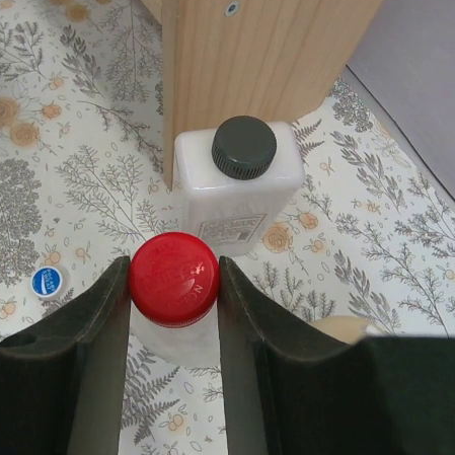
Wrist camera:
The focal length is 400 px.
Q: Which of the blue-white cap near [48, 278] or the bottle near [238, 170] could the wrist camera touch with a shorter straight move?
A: the bottle
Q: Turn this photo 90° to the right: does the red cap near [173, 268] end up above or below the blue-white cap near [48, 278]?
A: below
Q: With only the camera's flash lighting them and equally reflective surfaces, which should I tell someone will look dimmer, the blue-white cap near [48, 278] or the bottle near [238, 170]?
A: the blue-white cap
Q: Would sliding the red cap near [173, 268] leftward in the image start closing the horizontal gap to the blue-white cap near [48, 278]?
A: yes
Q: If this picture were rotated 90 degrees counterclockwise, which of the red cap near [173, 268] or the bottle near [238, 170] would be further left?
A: the bottle
